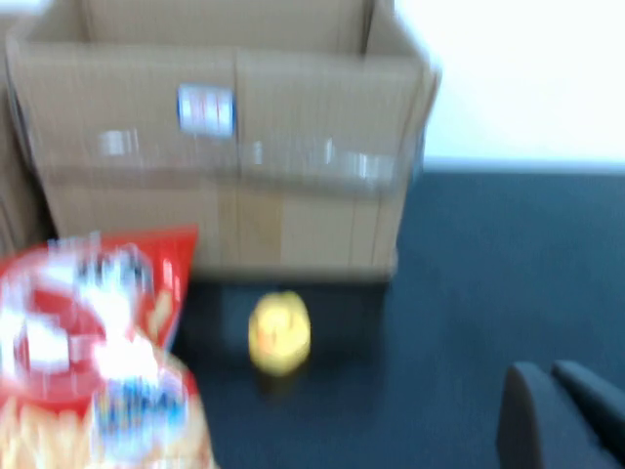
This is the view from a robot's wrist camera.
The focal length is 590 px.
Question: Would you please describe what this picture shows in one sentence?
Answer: A blurry view of a dark surface with an open cardboard box, a red snack bag and a small yellow object, with dark gripper fingers at the lower right.

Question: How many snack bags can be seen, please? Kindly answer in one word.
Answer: One

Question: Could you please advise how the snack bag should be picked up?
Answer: Grip it gently by an edge so that the contents aren't crushed.

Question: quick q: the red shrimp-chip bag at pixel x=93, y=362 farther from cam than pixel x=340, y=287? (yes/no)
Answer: No

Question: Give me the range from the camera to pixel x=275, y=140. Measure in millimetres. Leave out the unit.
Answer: 433

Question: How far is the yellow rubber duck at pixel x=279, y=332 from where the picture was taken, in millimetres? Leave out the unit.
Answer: 428

